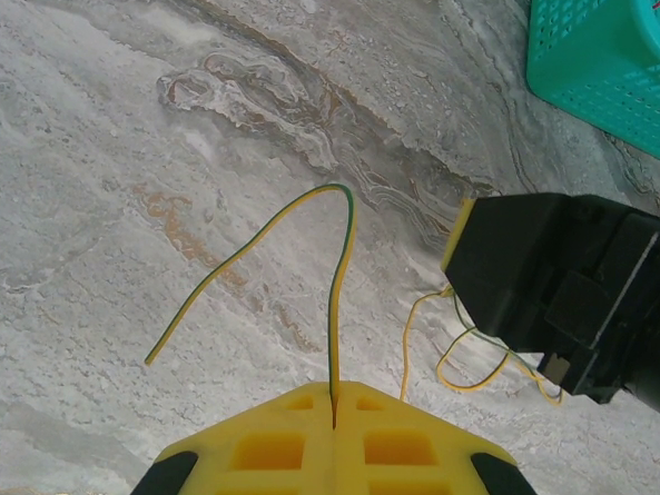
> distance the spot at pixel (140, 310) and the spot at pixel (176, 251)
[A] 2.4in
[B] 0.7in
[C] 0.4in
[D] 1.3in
D
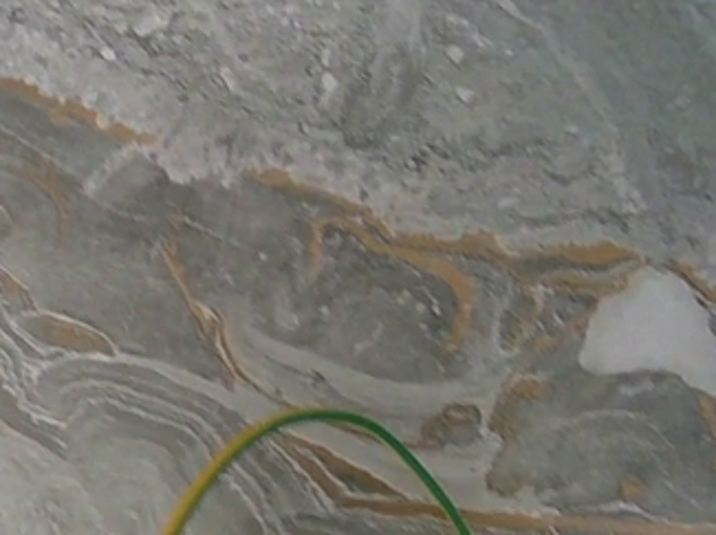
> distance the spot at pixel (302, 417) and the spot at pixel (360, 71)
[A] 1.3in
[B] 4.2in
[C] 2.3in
C
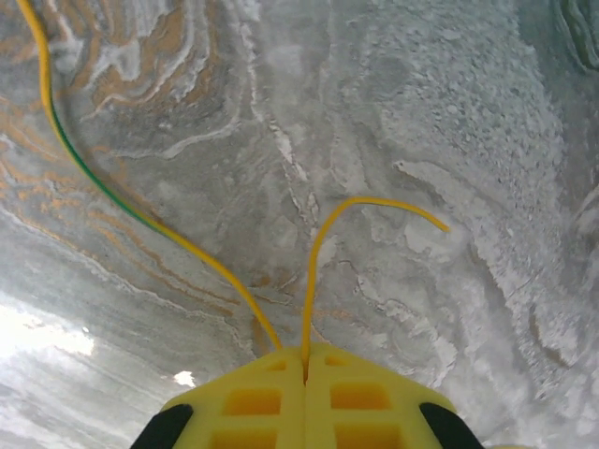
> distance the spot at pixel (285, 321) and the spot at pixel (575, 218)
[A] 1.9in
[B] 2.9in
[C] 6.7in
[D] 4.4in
D
